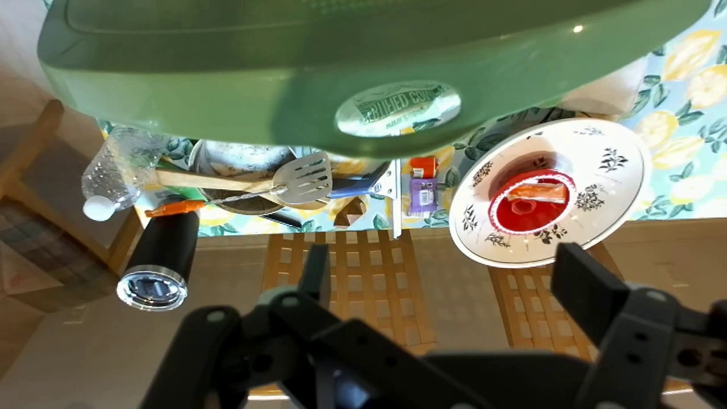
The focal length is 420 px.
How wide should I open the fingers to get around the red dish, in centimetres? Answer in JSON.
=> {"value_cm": 14.6}
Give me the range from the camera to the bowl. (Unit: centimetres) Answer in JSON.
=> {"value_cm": 72.4}
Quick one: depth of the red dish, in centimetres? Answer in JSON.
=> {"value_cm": 74.9}
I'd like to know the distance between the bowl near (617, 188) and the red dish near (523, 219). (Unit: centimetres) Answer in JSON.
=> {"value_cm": 16.4}
